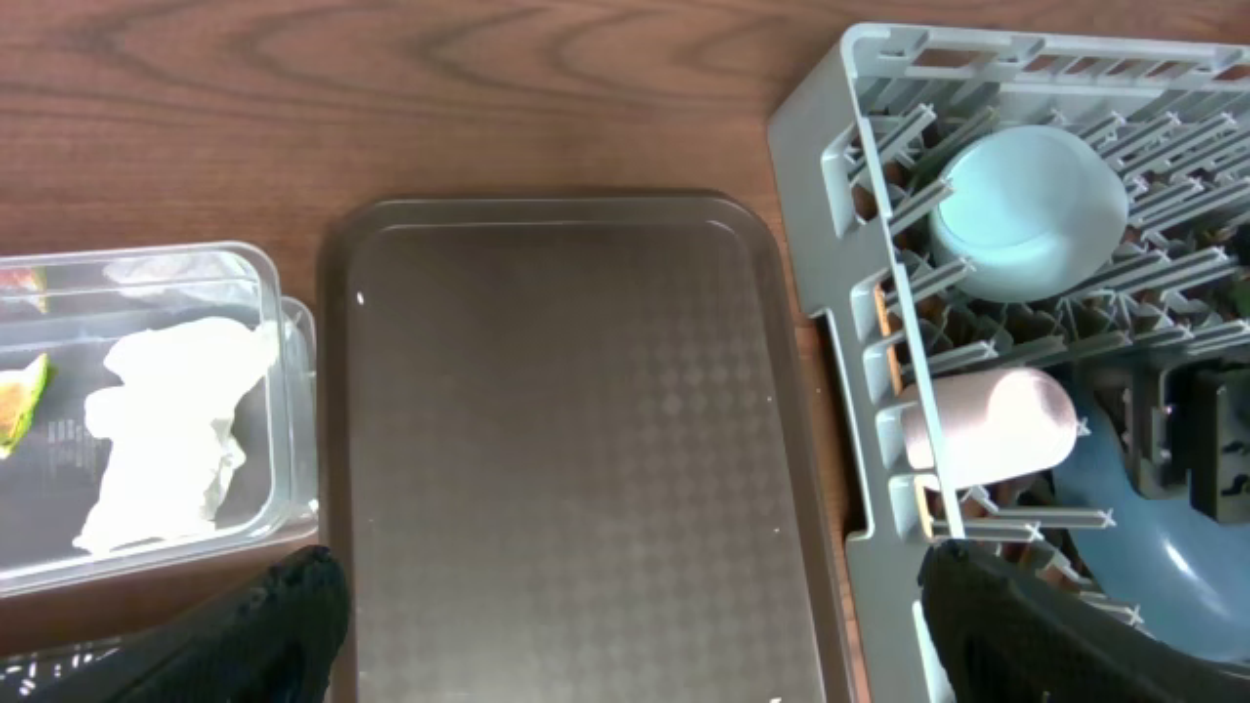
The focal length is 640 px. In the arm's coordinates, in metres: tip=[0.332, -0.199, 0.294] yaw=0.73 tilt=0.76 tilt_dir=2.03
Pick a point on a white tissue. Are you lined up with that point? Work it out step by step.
White tissue: at (188, 368)
Spot straight below the gripper: (503, 537)
Gap right in the image ~ -0.168 m
Gap up in the image ~ 0.083 m
Image right, in the arm's axes = (cos(yaw), sin(yaw)) = (cos(0.73), sin(0.73)) = (0.745, 0.667)
Image up, in the arm's axes = (-sin(yaw), cos(yaw)) = (-0.667, 0.745)
Move = gap right * image right + gap up * image up = -0.168 * (0.745, 0.667) + 0.083 * (-0.667, 0.745) = (-0.181, -0.050) m
New position = tip + move = (0.332, -0.199) + (-0.181, -0.050) = (0.151, -0.249) m
Distance to move = sqrt((-0.181)**2 + (-0.050)**2) = 0.188 m
Lined up (within 0.02 m)? 0.188 >= 0.02, so no
